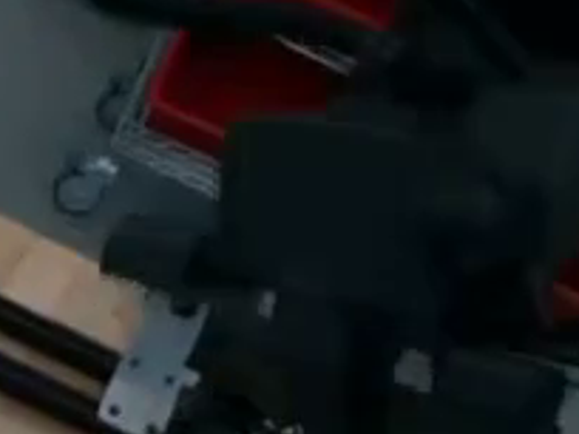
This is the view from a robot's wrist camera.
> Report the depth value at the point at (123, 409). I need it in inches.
25.8 inches
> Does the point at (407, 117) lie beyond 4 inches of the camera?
yep
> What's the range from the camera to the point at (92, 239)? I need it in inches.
83.1 inches
